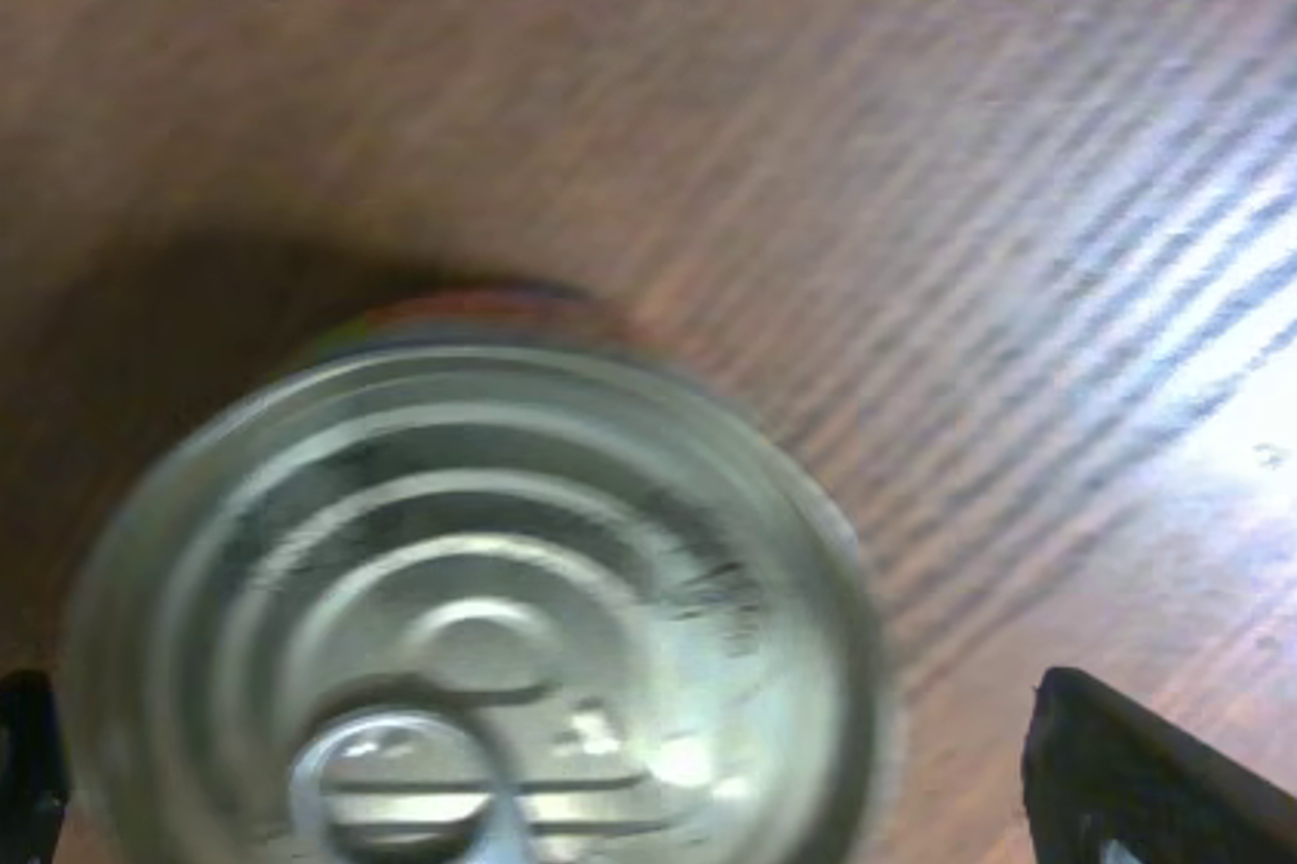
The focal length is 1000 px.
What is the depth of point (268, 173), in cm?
11.1
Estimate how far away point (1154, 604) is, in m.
0.125
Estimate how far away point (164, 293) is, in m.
0.115
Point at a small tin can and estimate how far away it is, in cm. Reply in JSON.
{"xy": [484, 530], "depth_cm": 8.9}
